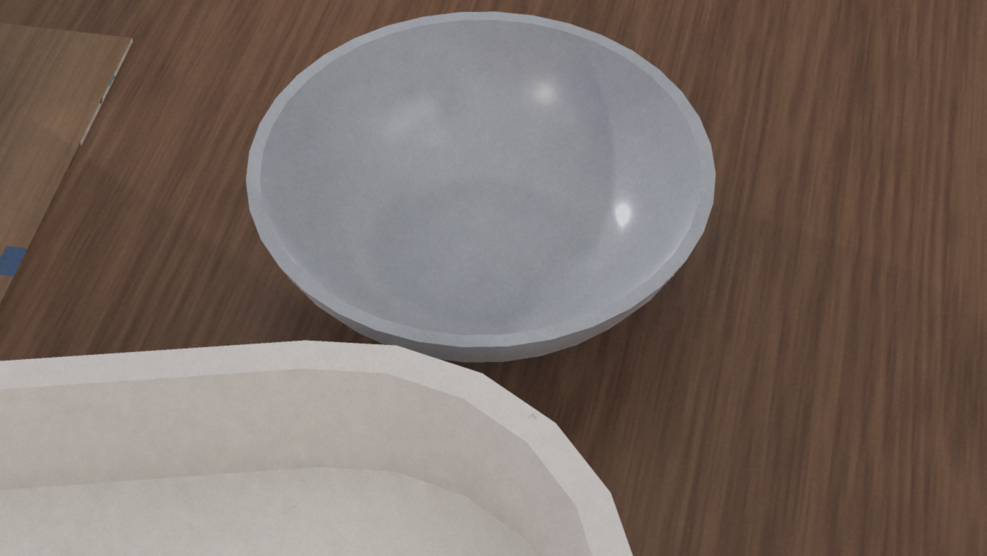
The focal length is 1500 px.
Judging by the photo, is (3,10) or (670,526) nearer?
(670,526)

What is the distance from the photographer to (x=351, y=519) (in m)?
0.299

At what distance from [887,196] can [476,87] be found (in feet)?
0.337

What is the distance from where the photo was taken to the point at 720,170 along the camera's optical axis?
0.368m

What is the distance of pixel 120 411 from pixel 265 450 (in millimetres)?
31

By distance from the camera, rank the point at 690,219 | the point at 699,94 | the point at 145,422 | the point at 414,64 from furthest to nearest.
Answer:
the point at 699,94, the point at 414,64, the point at 690,219, the point at 145,422

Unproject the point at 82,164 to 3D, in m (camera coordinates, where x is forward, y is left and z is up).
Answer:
(0.369, 0.101, 0.028)

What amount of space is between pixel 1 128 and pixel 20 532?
122 mm

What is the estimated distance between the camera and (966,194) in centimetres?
36.3

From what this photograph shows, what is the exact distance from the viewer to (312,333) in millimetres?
335

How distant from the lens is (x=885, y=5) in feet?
1.341

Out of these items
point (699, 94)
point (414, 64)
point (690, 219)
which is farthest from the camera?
point (699, 94)

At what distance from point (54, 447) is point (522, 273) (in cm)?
10.9

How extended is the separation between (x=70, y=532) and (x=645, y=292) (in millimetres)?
124

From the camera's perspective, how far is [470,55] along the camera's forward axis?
36.1 cm

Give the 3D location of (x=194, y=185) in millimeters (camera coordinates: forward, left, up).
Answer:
(364, 73, 22)

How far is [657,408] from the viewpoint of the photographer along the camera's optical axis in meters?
0.322

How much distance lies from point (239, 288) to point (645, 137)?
0.328 feet

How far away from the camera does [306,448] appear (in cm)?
30.1

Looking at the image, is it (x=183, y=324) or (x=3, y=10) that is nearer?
(x=183, y=324)

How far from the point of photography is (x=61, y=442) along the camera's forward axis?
0.293m

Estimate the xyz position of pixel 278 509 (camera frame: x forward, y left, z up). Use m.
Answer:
(0.300, 0.043, -0.046)
